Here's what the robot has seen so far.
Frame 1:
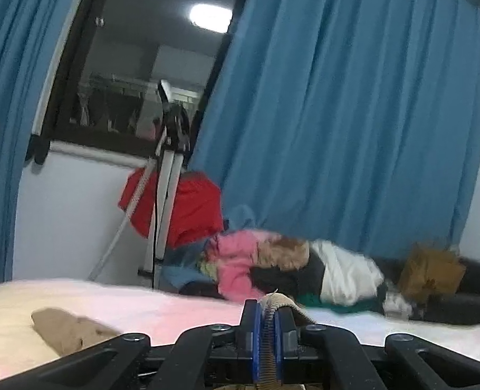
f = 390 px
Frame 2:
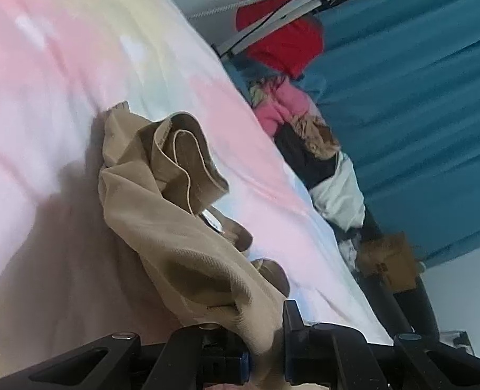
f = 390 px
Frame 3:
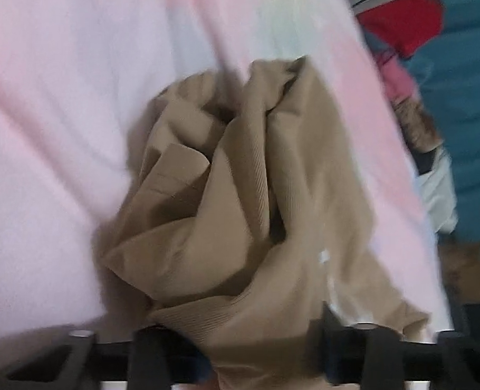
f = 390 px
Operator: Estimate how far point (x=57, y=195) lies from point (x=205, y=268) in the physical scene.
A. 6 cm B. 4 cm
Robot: A. 6 cm
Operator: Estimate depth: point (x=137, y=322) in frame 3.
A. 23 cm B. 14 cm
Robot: B. 14 cm
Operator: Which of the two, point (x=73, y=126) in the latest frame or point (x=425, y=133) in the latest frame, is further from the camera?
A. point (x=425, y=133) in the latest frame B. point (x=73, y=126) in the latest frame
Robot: A. point (x=425, y=133) in the latest frame
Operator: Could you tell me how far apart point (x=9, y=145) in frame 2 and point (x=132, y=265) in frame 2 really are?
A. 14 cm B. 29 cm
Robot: A. 14 cm
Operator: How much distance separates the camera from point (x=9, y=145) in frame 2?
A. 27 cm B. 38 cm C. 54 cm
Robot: A. 27 cm
